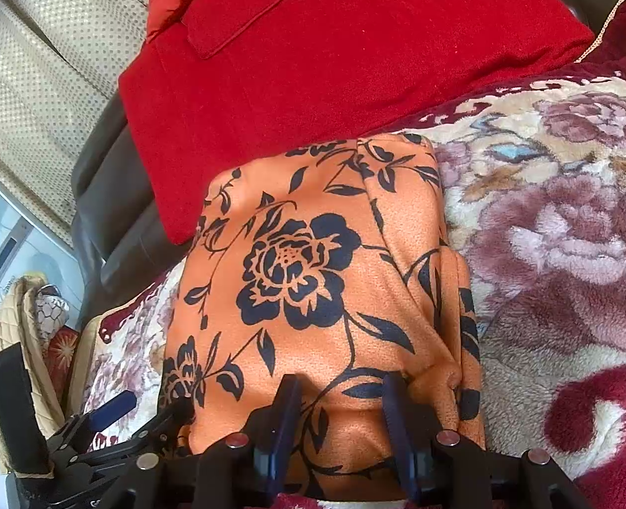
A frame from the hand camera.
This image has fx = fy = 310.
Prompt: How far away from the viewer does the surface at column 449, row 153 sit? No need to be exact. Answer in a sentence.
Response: The surface at column 449, row 153 appears at a camera distance of 25 centimeters.

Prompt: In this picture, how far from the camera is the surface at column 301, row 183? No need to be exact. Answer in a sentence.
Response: In camera coordinates, the surface at column 301, row 183 has a depth of 20 centimeters.

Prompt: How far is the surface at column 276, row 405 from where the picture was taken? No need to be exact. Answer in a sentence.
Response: The image puts the surface at column 276, row 405 at a depth of 9 centimeters.

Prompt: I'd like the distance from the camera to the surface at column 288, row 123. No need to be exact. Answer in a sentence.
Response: The distance between the lens and the surface at column 288, row 123 is 48 centimeters.

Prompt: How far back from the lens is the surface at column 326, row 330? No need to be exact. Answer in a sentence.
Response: The estimated depth of the surface at column 326, row 330 from the camera is 12 centimeters.

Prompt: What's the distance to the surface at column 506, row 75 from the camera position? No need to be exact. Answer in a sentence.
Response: The image puts the surface at column 506, row 75 at a depth of 30 centimeters.

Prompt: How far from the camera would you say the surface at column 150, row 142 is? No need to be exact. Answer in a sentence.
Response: Looking through the camera, the surface at column 150, row 142 is about 58 centimeters away.

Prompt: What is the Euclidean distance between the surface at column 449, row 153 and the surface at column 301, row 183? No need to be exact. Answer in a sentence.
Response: The surface at column 449, row 153 and the surface at column 301, row 183 sit about 14 centimeters from each other.

